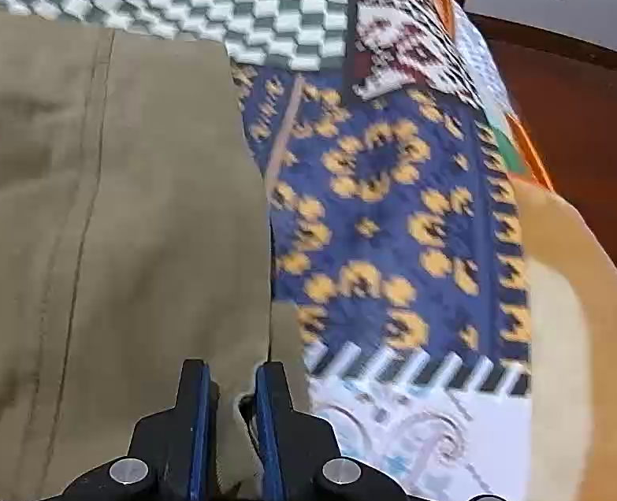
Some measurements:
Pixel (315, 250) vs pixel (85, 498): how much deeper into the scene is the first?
10.3 cm
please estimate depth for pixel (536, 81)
131.0 cm
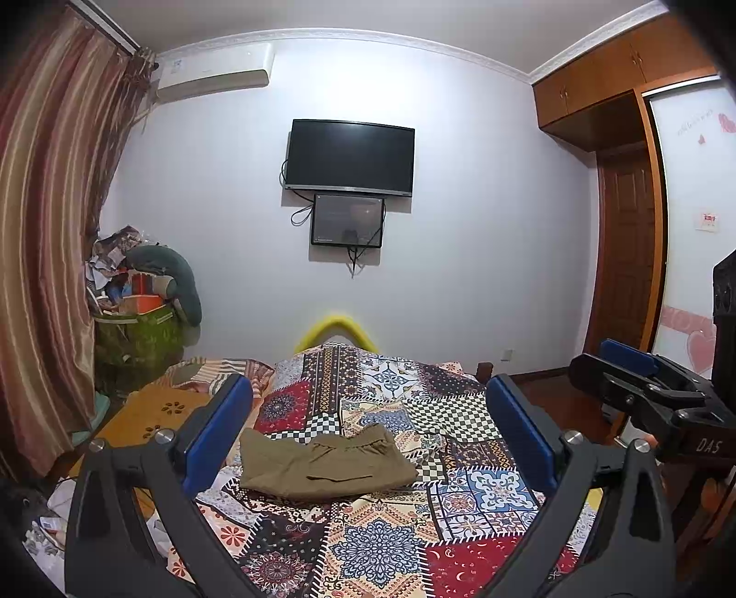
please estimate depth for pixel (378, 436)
52.2 cm
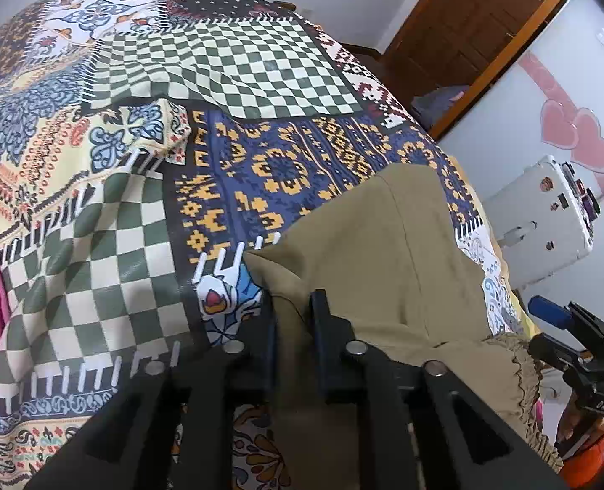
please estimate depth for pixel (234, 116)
18.4 cm
